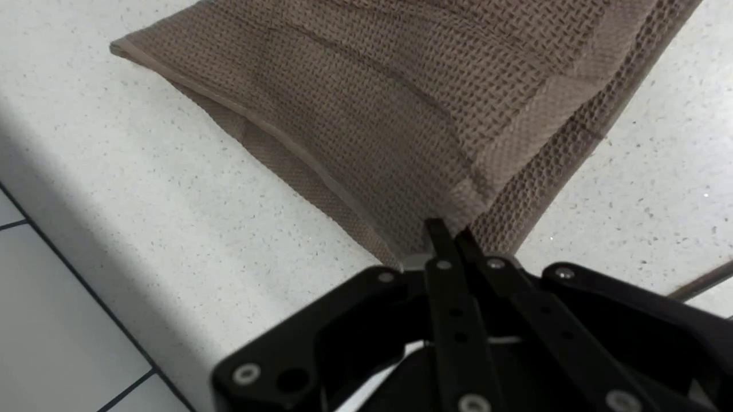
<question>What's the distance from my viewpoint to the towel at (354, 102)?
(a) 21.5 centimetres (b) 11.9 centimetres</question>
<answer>a</answer>
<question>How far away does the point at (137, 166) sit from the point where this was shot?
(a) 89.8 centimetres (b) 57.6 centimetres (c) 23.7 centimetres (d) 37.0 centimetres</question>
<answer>d</answer>
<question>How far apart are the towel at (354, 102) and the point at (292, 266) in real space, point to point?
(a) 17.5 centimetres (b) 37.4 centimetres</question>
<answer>a</answer>
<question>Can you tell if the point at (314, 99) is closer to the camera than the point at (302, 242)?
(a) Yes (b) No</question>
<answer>a</answer>
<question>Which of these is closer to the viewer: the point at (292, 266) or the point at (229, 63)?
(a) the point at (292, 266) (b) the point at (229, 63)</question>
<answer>b</answer>
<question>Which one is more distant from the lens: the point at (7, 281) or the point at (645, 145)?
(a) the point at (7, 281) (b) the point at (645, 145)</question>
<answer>a</answer>
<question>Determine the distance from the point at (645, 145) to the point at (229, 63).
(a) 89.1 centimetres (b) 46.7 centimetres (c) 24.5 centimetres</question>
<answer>c</answer>
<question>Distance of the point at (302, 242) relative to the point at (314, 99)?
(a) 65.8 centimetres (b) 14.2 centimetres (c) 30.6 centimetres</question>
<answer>b</answer>
